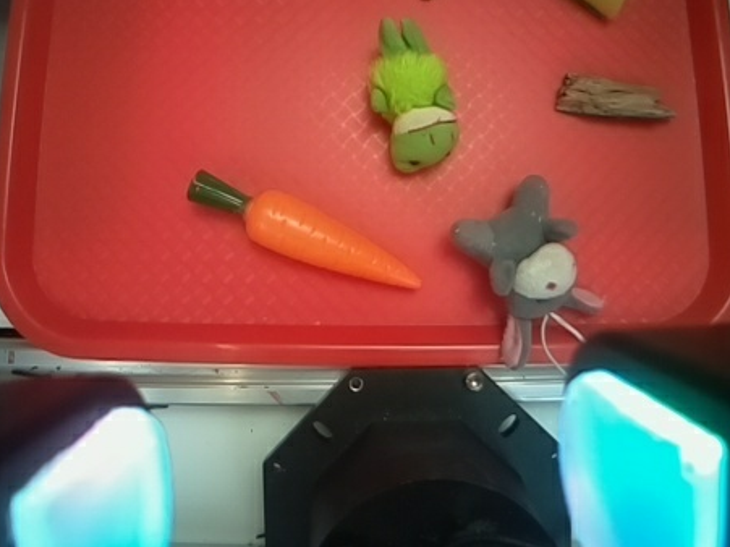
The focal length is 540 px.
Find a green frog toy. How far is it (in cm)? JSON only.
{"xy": [413, 94], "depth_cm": 26.9}
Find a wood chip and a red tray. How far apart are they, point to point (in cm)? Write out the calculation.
Wood chip: pixel (614, 97), depth ≈ 28.6 cm
Red tray: pixel (204, 8), depth ≈ 30.3 cm
Gap across the image ≈ 23.4 cm
Depth gap = 30.3 − 28.6 = 1.7 cm
Total distance = √(gap across the image² + depth gap²) = √(23.4² + 1.7²) = 23.5 cm
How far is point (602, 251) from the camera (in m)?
0.292
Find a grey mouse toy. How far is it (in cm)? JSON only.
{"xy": [522, 253], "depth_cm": 25.8}
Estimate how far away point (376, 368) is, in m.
0.270
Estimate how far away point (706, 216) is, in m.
0.295
